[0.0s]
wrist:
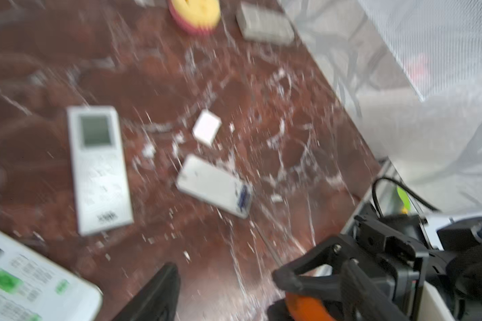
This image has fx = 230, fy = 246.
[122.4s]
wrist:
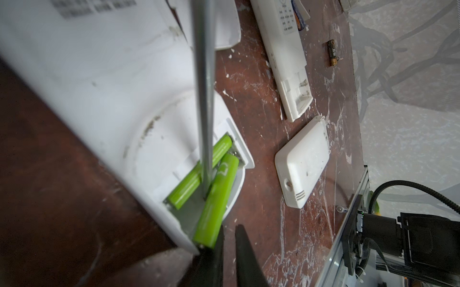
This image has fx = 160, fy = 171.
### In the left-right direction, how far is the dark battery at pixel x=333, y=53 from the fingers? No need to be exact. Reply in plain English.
Laterally, the dark battery at pixel x=333, y=53 lies away from the gripper tips by 200 millimeters right.

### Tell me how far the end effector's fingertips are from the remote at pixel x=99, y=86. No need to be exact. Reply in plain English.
The remote at pixel x=99, y=86 lies roughly 89 millimeters from the fingertips.

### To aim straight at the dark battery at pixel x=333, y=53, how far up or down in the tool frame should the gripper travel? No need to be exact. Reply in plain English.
The up/down offset of the dark battery at pixel x=333, y=53 from the tool axis, in the end effector's frame, is 93 millimeters up.

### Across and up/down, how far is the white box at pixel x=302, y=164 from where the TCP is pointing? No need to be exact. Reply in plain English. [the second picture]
The end effector points straight at the white box at pixel x=302, y=164 after shifting 69 millimeters right and 4 millimeters up.

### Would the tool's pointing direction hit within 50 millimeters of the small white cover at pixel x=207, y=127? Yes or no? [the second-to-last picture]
No.

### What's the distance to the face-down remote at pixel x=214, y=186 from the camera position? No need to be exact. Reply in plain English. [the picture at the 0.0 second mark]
The face-down remote at pixel x=214, y=186 lies at roughly 370 millimeters from the camera.

